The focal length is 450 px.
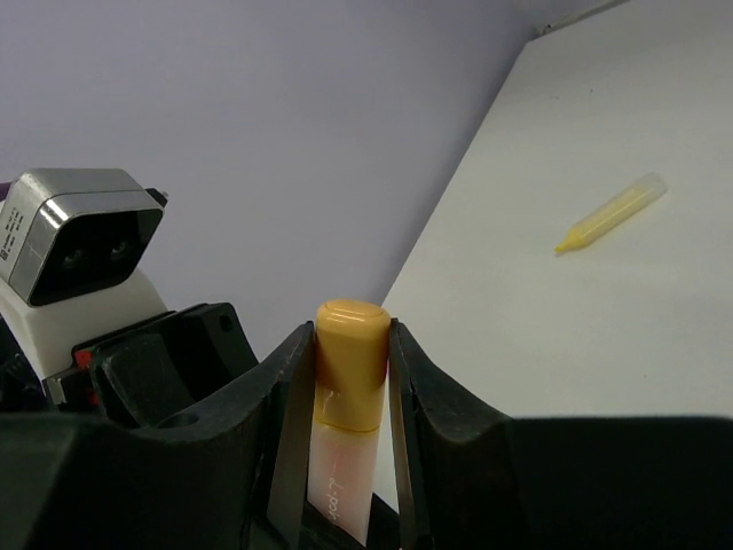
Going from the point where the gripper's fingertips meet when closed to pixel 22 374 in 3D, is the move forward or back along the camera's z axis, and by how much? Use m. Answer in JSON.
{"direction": "forward", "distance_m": 0.039}

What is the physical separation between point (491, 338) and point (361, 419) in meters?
0.318

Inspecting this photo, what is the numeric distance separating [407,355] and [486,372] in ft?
1.095

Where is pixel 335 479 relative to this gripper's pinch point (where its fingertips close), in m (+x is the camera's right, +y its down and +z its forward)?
(-0.007, 0.051, 0.008)

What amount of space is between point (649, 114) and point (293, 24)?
41.5 centimetres

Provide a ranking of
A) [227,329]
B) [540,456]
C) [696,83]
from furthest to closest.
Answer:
1. [696,83]
2. [227,329]
3. [540,456]

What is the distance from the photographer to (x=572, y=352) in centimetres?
36.4

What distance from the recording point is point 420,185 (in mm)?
667

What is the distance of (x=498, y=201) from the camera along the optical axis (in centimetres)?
54.1

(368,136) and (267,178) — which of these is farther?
(368,136)

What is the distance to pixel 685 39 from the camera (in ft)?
1.409

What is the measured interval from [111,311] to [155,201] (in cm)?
4.7

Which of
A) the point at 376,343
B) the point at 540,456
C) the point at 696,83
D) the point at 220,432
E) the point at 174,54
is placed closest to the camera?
the point at 540,456

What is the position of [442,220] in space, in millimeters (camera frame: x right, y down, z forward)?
(101, -79, 619)

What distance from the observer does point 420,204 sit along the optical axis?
0.672m

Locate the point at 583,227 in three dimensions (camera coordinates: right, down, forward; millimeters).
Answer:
(195, -46, 408)

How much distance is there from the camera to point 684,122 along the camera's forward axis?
385 mm

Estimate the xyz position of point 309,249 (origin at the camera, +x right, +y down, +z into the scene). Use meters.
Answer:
(-0.079, -0.039, 0.612)

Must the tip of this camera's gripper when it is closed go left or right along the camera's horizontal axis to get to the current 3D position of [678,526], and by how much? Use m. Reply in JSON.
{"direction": "right", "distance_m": 0.025}

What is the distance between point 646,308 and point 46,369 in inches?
14.29

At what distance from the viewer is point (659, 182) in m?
0.374

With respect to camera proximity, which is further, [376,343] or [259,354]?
[259,354]

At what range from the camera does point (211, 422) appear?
0.075m

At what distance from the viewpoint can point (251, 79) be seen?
0.547 metres

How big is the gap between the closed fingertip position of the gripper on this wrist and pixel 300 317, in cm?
48.1

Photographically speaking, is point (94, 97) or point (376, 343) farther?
point (94, 97)

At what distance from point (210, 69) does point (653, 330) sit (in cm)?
52.2
